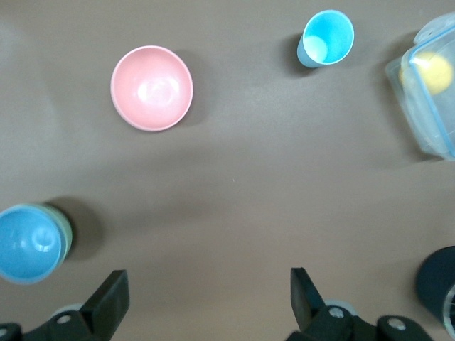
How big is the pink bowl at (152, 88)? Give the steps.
Actual size ≈ 13.4 cm
Edges: (121, 58), (181, 118)
Apparent size = √((181 - 121)² + (118 - 58)²) = 85 px
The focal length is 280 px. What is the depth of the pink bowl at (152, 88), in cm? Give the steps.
Distance = focal length · actual size / apparent size = 280 · 13.4 / 85 = 44.1 cm
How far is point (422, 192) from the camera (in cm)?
52.9
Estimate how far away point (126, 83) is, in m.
0.46
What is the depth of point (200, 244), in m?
0.55
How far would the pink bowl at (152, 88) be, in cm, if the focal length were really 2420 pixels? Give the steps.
Distance = focal length · actual size / apparent size = 2420 · 13.4 / 85 = 381.5 cm
